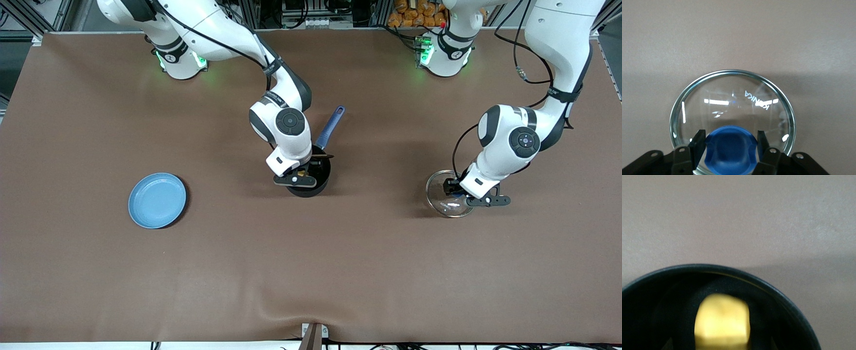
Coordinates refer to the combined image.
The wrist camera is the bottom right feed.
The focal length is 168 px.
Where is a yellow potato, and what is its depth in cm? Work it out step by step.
Location: (721, 325)
Edges: (694, 338), (749, 337)
Span in the image = sqrt((749 - 694)**2 + (338 - 337)**2) = 55 px
True span ~ 4.9 cm
Distance = focal length * true span / span in the image = 168 * 4.9 / 55 = 15.0 cm
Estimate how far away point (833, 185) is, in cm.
17.9
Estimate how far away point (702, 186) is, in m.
0.184
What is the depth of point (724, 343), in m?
0.147
